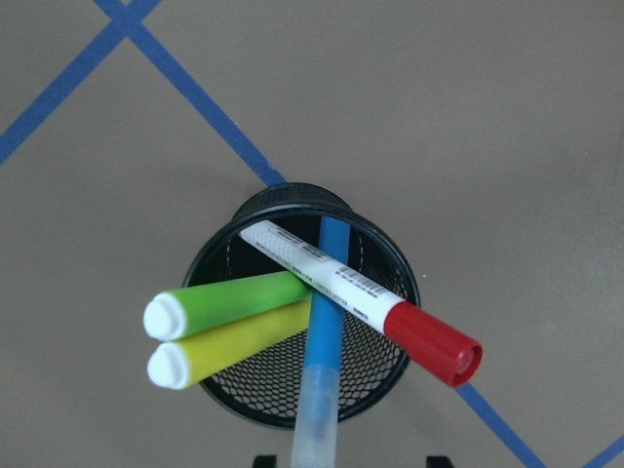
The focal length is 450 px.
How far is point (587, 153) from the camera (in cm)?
25.4
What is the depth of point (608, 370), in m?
0.284
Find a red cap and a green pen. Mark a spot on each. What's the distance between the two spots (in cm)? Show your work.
Red cap: pixel (439, 346), depth ≈ 13.9 cm
Green pen: pixel (180, 312), depth ≈ 13.8 cm
Difference in the image plane ≈ 8.0 cm
Depth difference = 13.9 - 13.8 = 0.1 cm
Total distance = sqrt(difference in the image plane^2 + depth difference^2) = sqrt(8.0^2 + 0.1^2) = 8.0 cm
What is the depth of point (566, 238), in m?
0.264
